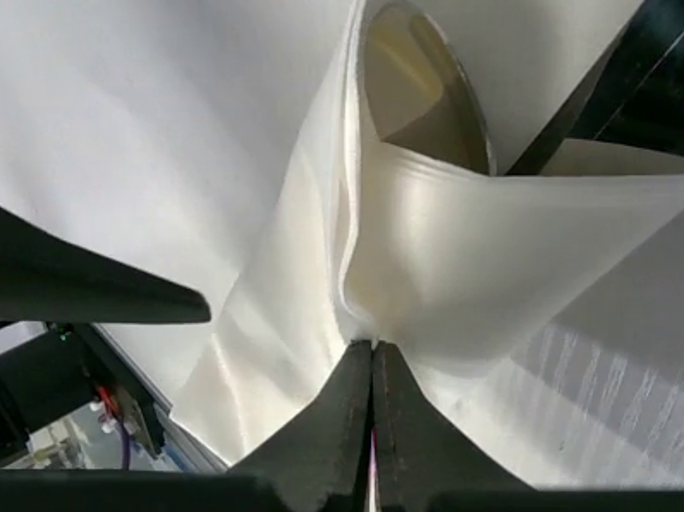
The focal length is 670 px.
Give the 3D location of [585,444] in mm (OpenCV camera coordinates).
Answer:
(56, 43, 151)

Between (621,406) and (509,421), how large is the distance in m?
0.039

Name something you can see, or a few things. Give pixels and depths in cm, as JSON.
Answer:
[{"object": "spoon bowl", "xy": [428, 83], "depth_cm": 12.9}, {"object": "dark utensils", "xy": [652, 40], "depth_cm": 9.6}, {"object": "napkin", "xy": [514, 255], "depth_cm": 12.8}]

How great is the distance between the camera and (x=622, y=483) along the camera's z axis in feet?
0.483

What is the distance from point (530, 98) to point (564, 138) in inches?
0.44

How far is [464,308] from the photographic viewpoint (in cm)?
14.2

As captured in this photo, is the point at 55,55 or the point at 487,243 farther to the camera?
the point at 55,55

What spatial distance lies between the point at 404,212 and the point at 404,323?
2.7 centimetres

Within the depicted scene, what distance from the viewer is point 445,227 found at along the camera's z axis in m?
0.131

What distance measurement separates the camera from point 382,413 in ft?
0.335

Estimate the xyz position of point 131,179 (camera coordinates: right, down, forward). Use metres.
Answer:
(-0.093, -0.034, 0.305)

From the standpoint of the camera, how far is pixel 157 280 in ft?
0.623

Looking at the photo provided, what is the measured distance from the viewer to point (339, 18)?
162 millimetres

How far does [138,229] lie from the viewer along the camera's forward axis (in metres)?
0.327

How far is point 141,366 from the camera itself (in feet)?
1.432

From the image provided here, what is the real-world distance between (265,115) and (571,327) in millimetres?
111

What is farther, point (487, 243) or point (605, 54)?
point (487, 243)

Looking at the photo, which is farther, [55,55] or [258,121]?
[55,55]
